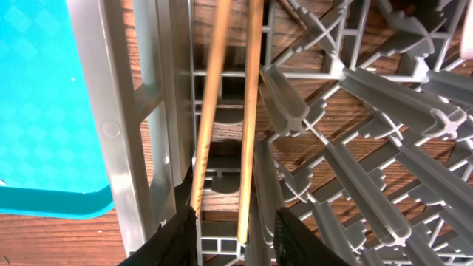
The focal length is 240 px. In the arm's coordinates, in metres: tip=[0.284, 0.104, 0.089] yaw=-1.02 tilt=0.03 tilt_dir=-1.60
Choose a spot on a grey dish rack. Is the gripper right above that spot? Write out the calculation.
Grey dish rack: at (140, 111)
Where the gripper would land: (232, 127)
Offset right in the picture ≈ -0.032 m
Offset up in the picture ≈ 0.043 m
Picture right, in the arm's axes = (cos(yaw), sin(yaw)) = (cos(-1.02), sin(-1.02)) = (0.523, -0.852)
Picture up, in the arm's axes = (-sin(yaw), cos(yaw)) = (0.852, 0.523)
Move = offset right × picture right + offset up × picture up = -0.032 × (0.523, -0.852) + 0.043 × (0.852, 0.523) = (0.020, 0.050) m
New position = tip + move = (0.284, 0.104) + (0.020, 0.050) = (0.304, 0.154) m
Length of the move = √(0.020² + 0.050²) = 0.054 m
Lined up (within 0.02 m)? 0.054 ≥ 0.02, so no
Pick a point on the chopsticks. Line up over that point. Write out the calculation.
Chopsticks: at (251, 111)
Where the gripper would land: (232, 127)
Offset right in the picture ≈ 0.011 m
Offset up in the picture ≈ 0.022 m
Picture right, in the arm's axes = (cos(yaw), sin(yaw)) = (cos(-1.02), sin(-1.02)) = (0.523, -0.852)
Picture up, in the arm's axes = (-sin(yaw), cos(yaw)) = (0.852, 0.523)
Move = offset right × picture right + offset up × picture up = 0.011 × (0.523, -0.852) + 0.022 × (0.852, 0.523) = (0.024, 0.002) m
New position = tip + move = (0.284, 0.104) + (0.024, 0.002) = (0.308, 0.106) m
Length of the move = √(0.024² + 0.002²) = 0.024 m
Lined up before the move (within 0.02 m)? 0.024 ≥ 0.02, so no
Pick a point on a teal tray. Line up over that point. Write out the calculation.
Teal tray: at (44, 111)
Where the gripper would land: (232, 127)
Offset right in the picture ≈ -0.137 m
Offset up in the picture ≈ 0.010 m
Picture right, in the arm's axes = (cos(yaw), sin(yaw)) = (cos(-1.02), sin(-1.02)) = (0.523, -0.852)
Picture up, in the arm's axes = (-sin(yaw), cos(yaw)) = (0.852, 0.523)
Move = offset right × picture right + offset up × picture up = -0.137 × (0.523, -0.852) + 0.010 × (0.852, 0.523) = (-0.063, 0.122) m
New position = tip + move = (0.284, 0.104) + (-0.063, 0.122) = (0.221, 0.226) m
Length of the move = √((-0.063)² + 0.122²) = 0.137 m
Lined up before the move (within 0.02 m)? 0.137 ≥ 0.02, so no
